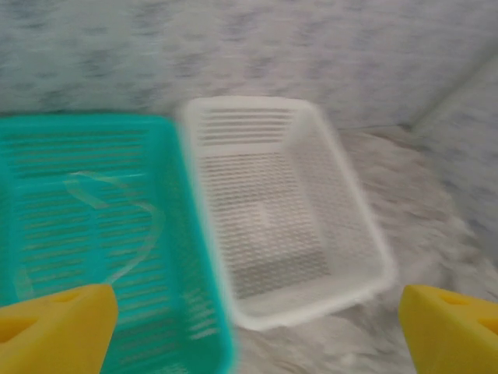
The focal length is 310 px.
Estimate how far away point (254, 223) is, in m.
0.519
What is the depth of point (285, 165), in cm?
60.5
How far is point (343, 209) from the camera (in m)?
0.516
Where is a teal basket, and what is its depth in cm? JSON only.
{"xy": [63, 243], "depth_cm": 41.1}
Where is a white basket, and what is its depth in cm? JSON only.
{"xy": [303, 253], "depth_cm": 52.2}
